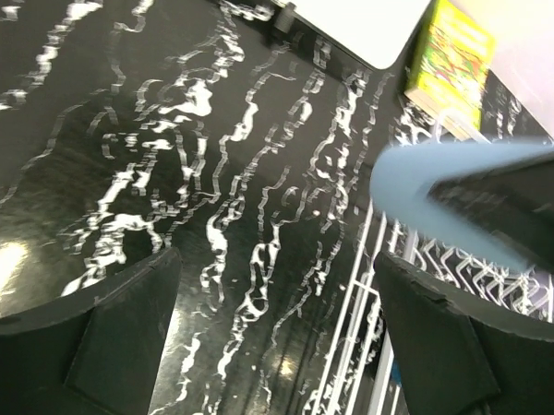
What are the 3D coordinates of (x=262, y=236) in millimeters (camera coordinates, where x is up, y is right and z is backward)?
(-30, -15, -372)

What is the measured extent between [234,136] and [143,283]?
0.284 m

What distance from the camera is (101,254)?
0.981 ft

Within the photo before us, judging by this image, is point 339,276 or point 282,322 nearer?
point 282,322

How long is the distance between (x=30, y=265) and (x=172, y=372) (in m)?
0.142

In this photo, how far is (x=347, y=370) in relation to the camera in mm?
392

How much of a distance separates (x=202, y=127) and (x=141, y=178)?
0.080m

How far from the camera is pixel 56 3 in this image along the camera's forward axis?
1.042 feet

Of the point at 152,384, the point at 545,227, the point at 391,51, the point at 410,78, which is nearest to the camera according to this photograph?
the point at 152,384

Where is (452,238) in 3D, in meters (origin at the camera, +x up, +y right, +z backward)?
(-0.018, 0.103, -0.207)

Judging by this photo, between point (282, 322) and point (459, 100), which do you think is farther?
point (459, 100)

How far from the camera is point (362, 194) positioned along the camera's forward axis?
1.470 ft

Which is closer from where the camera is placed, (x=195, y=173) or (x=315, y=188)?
(x=195, y=173)

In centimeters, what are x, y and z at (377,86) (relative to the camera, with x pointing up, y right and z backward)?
(16.8, 13.9, -49.6)

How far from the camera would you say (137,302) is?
0.346ft

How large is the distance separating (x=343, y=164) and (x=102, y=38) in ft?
0.933

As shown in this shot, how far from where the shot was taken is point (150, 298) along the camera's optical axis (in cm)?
11.5

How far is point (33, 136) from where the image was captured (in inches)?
11.45

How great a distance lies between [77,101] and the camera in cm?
31.1

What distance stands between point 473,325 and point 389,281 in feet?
0.186

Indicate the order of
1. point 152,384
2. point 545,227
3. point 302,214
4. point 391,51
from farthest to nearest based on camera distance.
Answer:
point 391,51, point 302,214, point 545,227, point 152,384

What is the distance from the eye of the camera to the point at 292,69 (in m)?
0.429

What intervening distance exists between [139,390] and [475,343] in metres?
0.094
